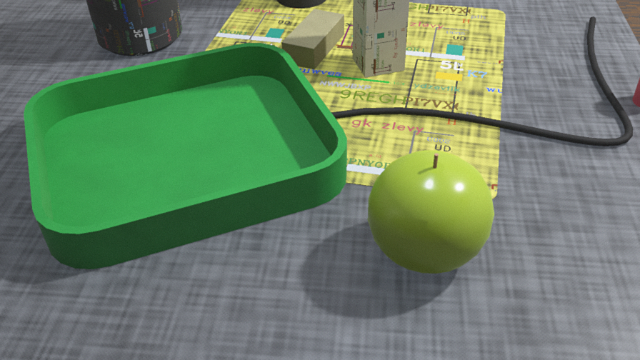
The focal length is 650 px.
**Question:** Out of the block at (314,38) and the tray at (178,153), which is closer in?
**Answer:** The tray is in front.

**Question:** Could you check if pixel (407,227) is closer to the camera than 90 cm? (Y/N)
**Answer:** Y

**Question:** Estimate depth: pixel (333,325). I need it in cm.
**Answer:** 40.8 cm from the camera.

